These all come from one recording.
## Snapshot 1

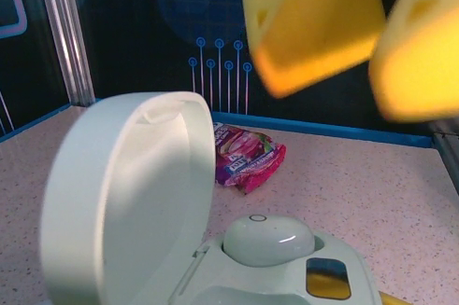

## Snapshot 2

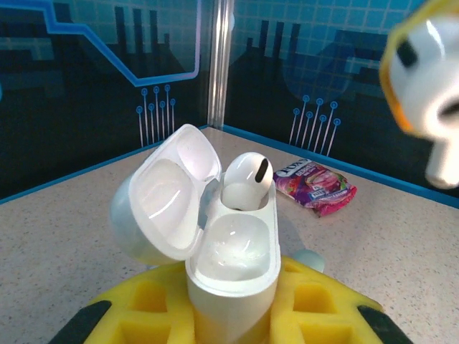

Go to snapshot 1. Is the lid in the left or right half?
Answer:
Left
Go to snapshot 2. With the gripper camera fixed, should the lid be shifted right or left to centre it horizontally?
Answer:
Right
